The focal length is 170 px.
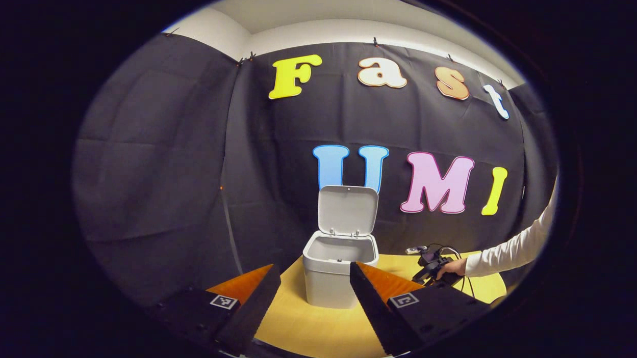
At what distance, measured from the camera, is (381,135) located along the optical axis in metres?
0.662

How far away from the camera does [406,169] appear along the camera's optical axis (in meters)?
0.654

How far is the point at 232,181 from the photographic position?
0.776 meters

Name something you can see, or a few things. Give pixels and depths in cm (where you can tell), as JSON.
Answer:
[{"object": "grey desktop bin", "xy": [332, 273], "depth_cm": 37.6}, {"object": "yellow wooden table", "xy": [315, 327]}]

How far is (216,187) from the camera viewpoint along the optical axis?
713mm

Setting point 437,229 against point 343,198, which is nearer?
point 343,198

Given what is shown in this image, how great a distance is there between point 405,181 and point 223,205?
91.6 centimetres

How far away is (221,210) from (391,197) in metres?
0.856

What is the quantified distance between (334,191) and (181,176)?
2.127ft

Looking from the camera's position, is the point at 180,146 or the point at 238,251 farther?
the point at 238,251

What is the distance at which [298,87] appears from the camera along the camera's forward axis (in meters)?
0.707

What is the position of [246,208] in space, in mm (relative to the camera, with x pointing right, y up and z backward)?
(-400, -180, -825)

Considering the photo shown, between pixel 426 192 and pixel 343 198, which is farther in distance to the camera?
pixel 426 192

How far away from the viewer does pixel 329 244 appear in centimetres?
58.6

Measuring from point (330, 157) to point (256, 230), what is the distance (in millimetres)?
630

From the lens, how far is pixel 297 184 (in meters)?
0.823

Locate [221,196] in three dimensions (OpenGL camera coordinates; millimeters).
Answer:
(-507, -103, -743)

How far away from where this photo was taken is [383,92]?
61.6cm
